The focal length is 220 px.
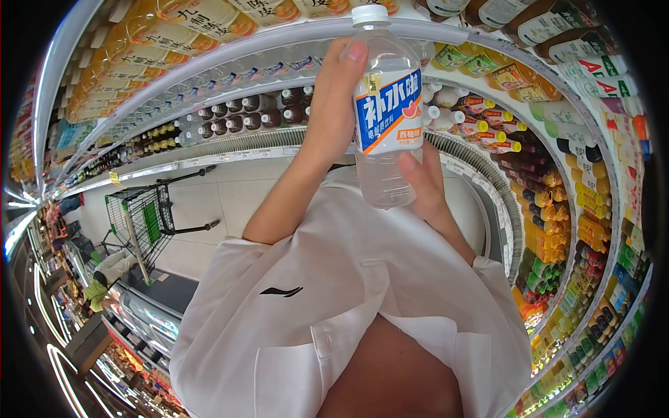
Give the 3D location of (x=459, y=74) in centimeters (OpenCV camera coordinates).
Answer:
(34.3, -36.1, 41.5)

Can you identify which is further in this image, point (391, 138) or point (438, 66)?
point (438, 66)

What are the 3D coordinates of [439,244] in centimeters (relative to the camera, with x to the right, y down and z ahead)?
(13.8, 4.7, 24.9)

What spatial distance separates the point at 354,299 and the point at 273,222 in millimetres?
147

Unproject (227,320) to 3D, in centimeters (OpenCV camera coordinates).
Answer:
(-10.0, 10.7, 16.7)

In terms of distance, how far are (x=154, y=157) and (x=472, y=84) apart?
161.3cm

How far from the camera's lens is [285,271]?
0.221 meters

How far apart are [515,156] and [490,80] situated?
0.386m

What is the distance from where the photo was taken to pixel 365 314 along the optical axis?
6.21 inches

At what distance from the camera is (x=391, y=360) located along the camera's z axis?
5.61 inches

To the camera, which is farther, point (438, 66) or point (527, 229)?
point (527, 229)

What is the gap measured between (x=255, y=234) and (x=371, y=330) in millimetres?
213

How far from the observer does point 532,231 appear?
78.3 cm

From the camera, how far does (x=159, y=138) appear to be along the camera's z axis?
841mm

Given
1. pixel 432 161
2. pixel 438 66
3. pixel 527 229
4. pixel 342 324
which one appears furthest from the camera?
pixel 527 229

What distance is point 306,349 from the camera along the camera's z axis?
13.1cm

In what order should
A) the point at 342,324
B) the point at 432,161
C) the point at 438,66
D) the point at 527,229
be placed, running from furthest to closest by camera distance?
the point at 527,229 → the point at 438,66 → the point at 432,161 → the point at 342,324

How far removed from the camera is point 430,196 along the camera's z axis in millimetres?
189

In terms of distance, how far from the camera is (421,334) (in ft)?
0.486

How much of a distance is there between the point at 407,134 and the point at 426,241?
0.492 feet

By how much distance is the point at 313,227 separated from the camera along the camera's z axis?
0.948ft

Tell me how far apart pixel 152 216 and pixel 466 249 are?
1.565 m
